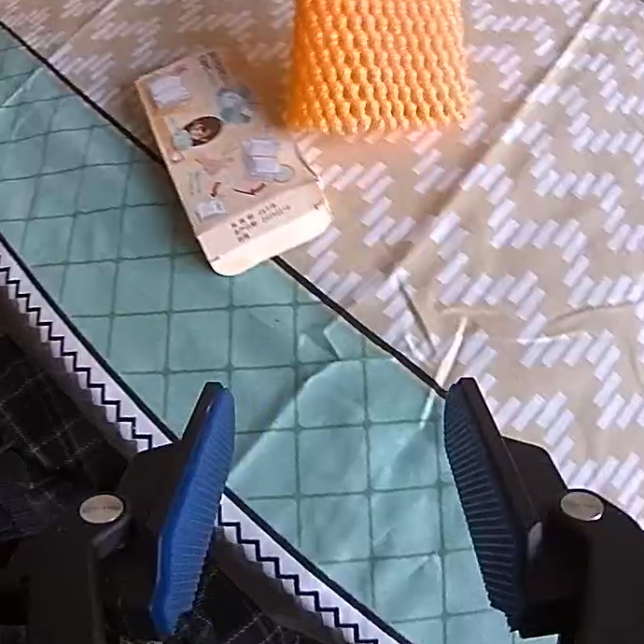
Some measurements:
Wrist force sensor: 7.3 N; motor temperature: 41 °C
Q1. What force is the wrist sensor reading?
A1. The wrist force sensor reads 7.3 N.

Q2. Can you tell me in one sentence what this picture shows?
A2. An open gripper with blue ribbed pads is above a green and beige patterned cloth, on which a small printed box lies near an orange textured object.

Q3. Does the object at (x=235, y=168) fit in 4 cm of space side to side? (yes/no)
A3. No.

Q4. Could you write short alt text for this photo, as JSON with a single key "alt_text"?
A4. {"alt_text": "Open gripper over a patterned cloth with a small printed box and an orange knitted-looking object"}

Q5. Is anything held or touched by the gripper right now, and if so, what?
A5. Nothing, its jaws are empty.

